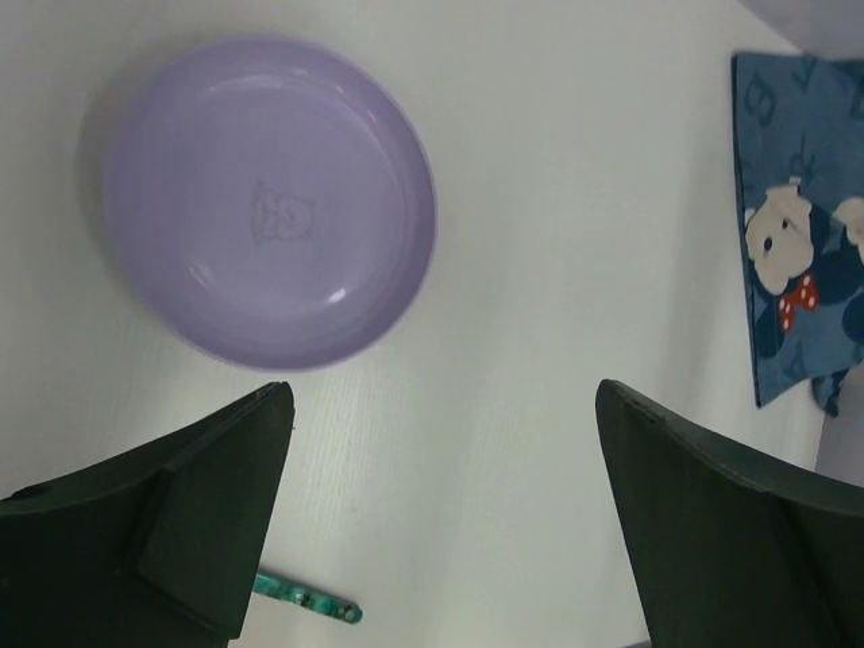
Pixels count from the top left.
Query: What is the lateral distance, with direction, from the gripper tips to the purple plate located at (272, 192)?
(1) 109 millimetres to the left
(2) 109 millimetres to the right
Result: 1
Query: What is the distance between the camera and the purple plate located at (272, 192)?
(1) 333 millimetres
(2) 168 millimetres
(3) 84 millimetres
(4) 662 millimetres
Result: 1
